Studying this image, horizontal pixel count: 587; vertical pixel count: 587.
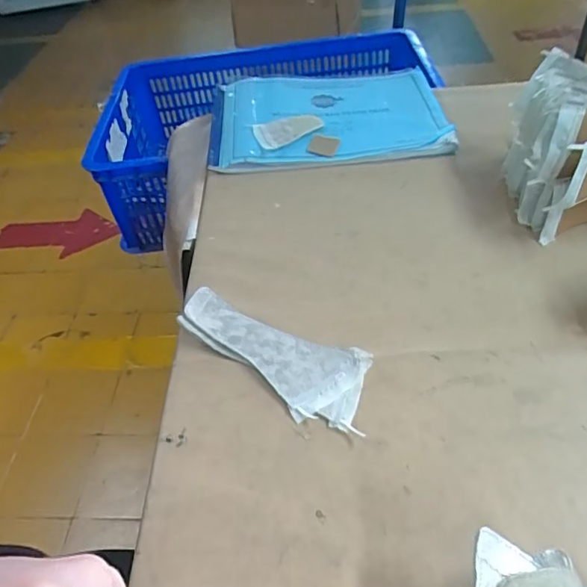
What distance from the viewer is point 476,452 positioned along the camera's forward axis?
34.5cm

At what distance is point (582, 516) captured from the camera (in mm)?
310

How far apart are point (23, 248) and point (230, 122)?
1238 mm

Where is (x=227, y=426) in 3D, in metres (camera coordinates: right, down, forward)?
(-0.048, 0.097, 0.372)

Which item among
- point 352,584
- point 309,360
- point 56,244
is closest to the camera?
point 352,584

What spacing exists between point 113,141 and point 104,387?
0.68m

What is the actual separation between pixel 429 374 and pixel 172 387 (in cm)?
20.0

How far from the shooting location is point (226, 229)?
525 millimetres

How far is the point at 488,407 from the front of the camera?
1.205 ft

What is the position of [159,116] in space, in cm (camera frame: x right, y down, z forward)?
(-27.7, -36.6, 105.1)

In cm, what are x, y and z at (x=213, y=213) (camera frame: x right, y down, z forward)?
(-8.5, -8.5, 54.1)

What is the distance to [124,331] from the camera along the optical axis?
53.62 inches

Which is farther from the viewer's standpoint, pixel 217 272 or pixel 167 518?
pixel 217 272

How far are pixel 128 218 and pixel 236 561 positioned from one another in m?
0.66

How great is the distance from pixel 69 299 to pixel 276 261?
116.4 cm

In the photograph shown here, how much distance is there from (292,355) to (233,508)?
12.1 centimetres

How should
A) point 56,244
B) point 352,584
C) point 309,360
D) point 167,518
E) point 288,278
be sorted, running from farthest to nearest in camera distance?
point 56,244 → point 288,278 → point 309,360 → point 167,518 → point 352,584

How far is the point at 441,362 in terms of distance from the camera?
0.40 meters

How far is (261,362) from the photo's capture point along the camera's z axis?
40.1 centimetres

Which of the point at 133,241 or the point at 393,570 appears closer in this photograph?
the point at 393,570

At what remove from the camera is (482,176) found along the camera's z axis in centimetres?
54.7

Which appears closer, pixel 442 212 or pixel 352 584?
pixel 352 584

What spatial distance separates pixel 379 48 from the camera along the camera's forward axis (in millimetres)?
928
